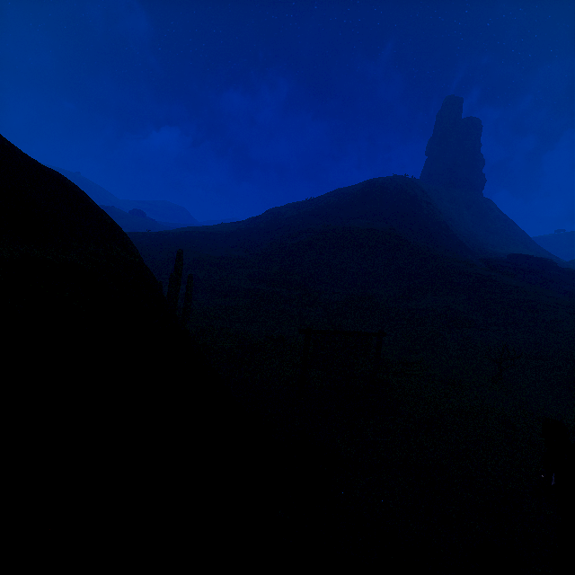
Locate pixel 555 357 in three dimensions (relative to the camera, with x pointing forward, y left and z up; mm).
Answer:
(17250, -16091, -4178)

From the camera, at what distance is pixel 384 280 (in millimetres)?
30641

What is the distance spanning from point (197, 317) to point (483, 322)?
21550 mm

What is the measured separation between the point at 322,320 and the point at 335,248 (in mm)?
13292

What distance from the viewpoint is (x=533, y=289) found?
26656 millimetres

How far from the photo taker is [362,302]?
85.7ft

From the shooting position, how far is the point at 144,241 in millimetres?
42781

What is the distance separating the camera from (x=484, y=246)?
178 feet

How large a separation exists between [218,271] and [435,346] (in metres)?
22.7

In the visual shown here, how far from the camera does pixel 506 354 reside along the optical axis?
17953 mm

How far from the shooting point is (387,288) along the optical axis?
1140 inches

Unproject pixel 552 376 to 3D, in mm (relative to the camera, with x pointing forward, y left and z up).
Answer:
(15031, -13880, -4674)

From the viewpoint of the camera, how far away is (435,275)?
28875 mm

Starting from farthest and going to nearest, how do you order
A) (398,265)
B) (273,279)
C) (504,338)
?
(398,265) > (273,279) > (504,338)

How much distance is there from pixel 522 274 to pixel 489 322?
17523mm

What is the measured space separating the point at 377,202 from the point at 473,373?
36935mm

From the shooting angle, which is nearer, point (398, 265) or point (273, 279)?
point (273, 279)

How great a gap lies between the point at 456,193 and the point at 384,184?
100.0ft

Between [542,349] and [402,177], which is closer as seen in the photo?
[542,349]

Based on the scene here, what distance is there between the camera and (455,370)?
14.6m

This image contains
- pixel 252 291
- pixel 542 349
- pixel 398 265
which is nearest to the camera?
pixel 542 349

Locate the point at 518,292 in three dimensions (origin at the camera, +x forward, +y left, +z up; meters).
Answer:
(25.75, -20.72, -0.44)

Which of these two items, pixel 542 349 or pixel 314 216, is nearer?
pixel 542 349
